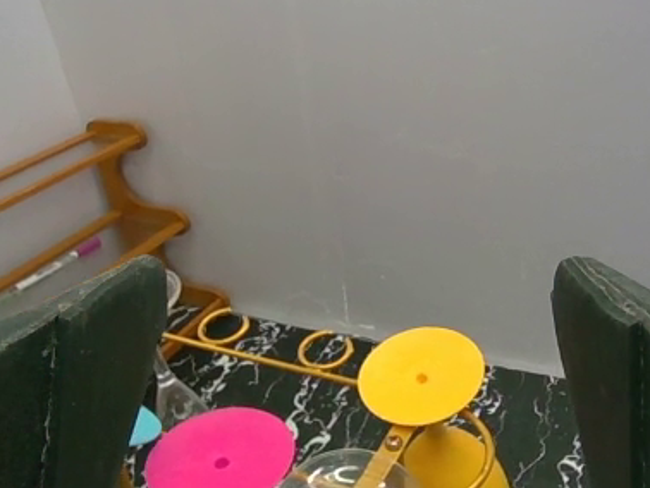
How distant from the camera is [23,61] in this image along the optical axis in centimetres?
92.7

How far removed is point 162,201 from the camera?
1042 mm

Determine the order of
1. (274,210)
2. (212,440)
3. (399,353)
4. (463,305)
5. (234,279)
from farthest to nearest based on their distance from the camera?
1. (234,279)
2. (274,210)
3. (463,305)
4. (399,353)
5. (212,440)

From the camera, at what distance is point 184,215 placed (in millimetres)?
1031

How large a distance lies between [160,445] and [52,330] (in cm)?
28.8

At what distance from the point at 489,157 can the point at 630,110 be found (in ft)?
0.542

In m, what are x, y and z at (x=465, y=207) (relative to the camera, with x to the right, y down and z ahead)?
(0.171, -0.045, 0.811)

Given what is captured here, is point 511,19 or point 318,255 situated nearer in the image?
point 511,19

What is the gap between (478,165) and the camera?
2.544 feet

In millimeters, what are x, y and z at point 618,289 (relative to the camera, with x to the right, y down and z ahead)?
(51, 8, 114)

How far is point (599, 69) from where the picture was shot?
658mm

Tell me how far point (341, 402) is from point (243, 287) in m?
0.279

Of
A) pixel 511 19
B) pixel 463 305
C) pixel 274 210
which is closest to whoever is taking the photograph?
pixel 511 19

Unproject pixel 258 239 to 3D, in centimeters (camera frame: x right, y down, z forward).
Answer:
(-9.3, -0.7, 99.3)

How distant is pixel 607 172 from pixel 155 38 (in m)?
0.591

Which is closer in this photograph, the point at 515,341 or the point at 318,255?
the point at 515,341

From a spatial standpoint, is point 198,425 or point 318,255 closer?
point 198,425

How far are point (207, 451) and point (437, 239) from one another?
0.538 metres

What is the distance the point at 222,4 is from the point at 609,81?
1.519ft

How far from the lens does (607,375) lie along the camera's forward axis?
113mm

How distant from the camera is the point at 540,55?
0.678 meters

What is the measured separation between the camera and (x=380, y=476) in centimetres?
33.7

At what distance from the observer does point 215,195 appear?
3.238 ft
